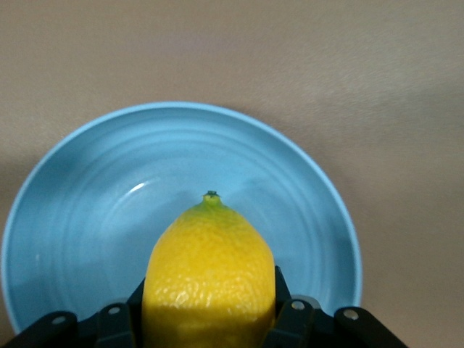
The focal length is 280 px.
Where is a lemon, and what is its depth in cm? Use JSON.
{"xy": [210, 286], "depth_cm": 9.9}
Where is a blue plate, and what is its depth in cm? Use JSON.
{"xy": [94, 206], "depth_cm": 16.5}
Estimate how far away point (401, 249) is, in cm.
17.5
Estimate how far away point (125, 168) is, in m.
0.160
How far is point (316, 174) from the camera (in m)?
0.148
